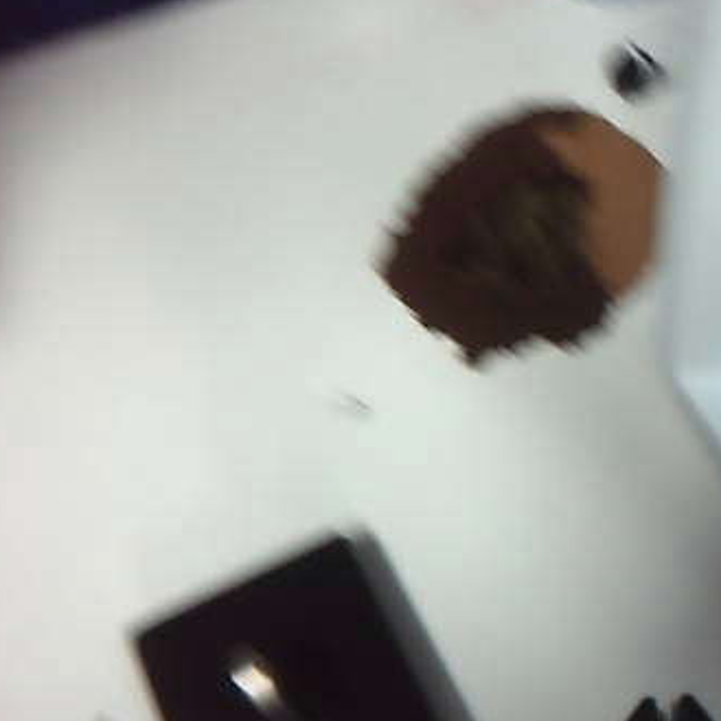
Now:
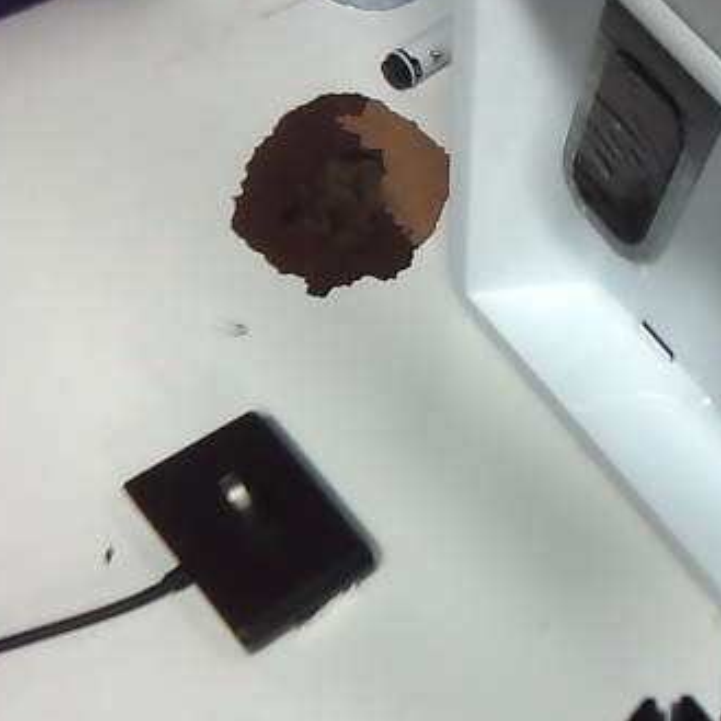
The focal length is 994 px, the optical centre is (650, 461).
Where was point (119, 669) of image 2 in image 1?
out of view
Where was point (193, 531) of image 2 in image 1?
[215, 714]
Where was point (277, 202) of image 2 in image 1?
[439, 238]
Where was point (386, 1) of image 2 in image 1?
out of view
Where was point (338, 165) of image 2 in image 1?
[530, 193]
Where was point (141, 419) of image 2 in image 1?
[202, 524]
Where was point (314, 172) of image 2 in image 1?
[494, 198]
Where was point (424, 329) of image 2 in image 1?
[610, 424]
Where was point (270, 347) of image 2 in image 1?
[393, 434]
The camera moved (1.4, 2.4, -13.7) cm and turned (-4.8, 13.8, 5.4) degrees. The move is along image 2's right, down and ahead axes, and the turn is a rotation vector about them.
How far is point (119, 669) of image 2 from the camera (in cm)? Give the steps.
Match in image 1: out of view, so can't triangulate
Depth ≈ 32.1 cm
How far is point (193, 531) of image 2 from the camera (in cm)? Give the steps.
Match in image 1: (215, 714)
Lens distortion: small
Without the rotation = (215, 714) rotated by (4.8, -13.8, -5.4) degrees = (-70, 714)
Disparity in x = -70 - 193 = -263 px
Pixels from centre = -70 - 650 = -720 px
Depth = (focal length * move right - pixels from centre * move ahead) / disparity = (994 * 1.4 - (-720) * (-13.7)) / (-263) = (1391.6 - 9864) / (-263) = -8472.4 / (-263) = 32.2 cm
